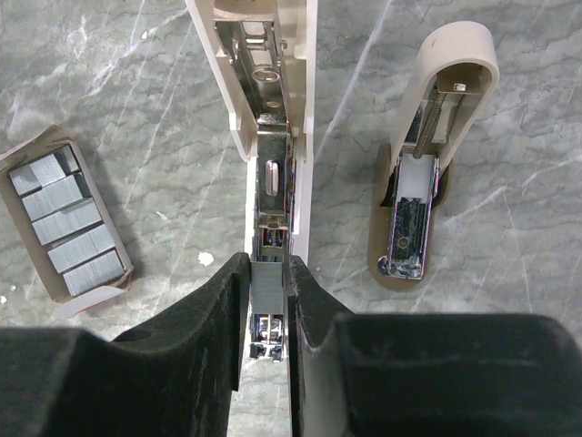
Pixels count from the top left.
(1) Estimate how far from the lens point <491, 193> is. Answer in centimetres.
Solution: 18.3 cm
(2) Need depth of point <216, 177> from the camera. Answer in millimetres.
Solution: 190 mm
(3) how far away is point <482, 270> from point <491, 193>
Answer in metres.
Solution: 0.036 m
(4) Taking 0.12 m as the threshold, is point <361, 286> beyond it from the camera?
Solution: yes
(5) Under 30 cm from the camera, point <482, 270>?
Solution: yes
